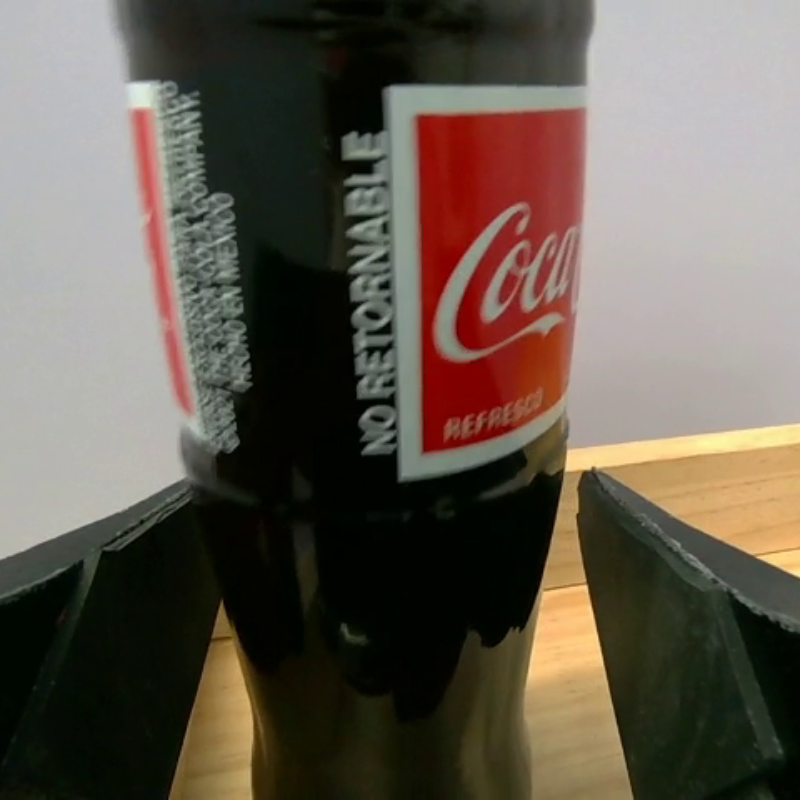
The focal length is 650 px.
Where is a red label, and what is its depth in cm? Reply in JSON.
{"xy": [494, 157], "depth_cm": 7.0}
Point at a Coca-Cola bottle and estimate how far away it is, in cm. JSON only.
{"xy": [364, 165], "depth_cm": 6.5}
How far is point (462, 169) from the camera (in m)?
0.068
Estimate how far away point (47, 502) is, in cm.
30.7
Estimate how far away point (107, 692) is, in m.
0.091
